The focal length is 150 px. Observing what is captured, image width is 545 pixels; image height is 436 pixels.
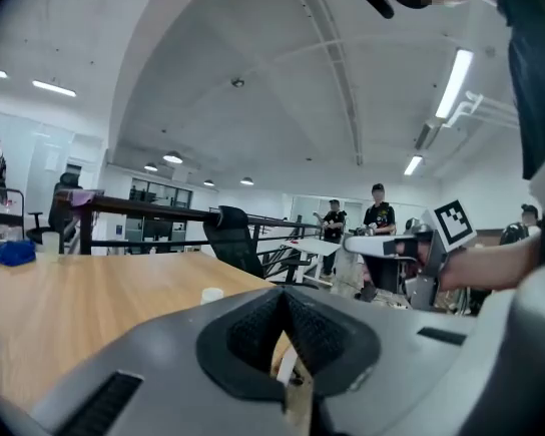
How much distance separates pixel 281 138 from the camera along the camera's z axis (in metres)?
4.305

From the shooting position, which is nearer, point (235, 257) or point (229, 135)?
point (235, 257)

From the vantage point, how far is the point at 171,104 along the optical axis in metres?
2.876

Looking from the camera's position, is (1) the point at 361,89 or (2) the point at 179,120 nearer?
(1) the point at 361,89

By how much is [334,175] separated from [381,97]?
3503mm

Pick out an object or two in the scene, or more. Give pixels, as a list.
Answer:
- cup [213, 297]

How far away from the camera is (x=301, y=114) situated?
3091 mm

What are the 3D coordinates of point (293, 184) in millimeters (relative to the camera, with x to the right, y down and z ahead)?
(831, -1345, 5988)

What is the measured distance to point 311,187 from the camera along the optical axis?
5700mm

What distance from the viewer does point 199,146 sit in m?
5.255

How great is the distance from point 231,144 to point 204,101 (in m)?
2.145

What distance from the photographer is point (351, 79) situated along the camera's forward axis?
5.708ft

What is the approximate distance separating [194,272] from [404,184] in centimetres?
624.1

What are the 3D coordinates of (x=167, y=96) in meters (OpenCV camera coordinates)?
(-2.535, -2.858, 2.582)

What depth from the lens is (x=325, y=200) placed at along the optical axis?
18.663ft

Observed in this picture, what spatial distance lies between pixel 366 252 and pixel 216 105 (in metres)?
4.245

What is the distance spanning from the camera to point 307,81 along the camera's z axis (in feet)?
6.899

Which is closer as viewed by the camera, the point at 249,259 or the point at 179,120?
the point at 249,259
